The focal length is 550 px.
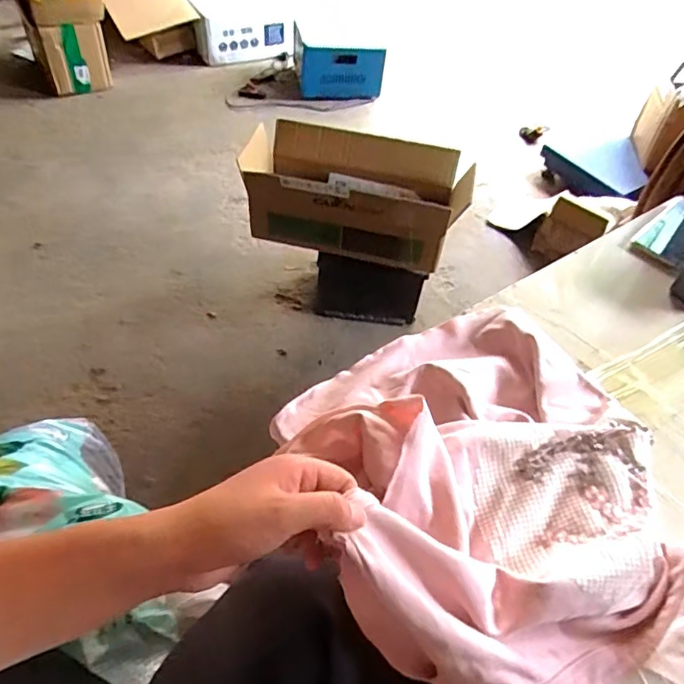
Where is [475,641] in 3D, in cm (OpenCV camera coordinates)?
(8.9, 20.0, 36.9)

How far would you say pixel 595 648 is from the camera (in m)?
0.436

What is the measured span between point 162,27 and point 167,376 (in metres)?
1.227

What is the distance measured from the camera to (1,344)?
1.160 m

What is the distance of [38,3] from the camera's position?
156.9cm

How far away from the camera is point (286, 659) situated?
0.373 m

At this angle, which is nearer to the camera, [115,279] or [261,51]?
[115,279]

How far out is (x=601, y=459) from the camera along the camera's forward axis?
50.7 centimetres

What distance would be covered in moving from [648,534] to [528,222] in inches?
43.05

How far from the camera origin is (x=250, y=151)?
1.018 m

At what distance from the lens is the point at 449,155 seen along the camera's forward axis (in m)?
1.036

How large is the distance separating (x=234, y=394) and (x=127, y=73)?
1.405m

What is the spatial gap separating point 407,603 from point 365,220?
78.0cm

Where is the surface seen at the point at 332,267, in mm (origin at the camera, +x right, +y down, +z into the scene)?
(-21, -160, 1181)

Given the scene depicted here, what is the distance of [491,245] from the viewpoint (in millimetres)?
1418

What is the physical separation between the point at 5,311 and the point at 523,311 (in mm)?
1101

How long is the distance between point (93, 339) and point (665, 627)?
1.104 meters

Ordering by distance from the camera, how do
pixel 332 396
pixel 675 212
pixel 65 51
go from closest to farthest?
pixel 332 396 < pixel 675 212 < pixel 65 51

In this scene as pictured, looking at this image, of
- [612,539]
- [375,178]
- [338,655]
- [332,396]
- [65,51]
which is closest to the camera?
[338,655]

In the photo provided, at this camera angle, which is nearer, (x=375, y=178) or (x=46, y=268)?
(x=375, y=178)

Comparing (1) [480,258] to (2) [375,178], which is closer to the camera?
(2) [375,178]

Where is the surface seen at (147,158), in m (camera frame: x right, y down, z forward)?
(-0.600, -0.568, 1.708)

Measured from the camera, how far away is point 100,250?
1.392 metres
